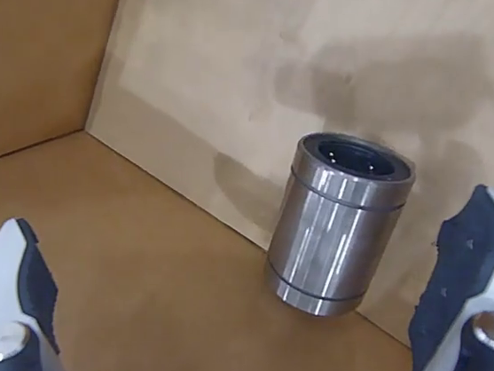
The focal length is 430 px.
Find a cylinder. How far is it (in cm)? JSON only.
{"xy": [348, 188], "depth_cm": 15.2}
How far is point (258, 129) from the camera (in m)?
0.219
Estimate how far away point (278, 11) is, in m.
0.193
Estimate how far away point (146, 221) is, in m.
0.225
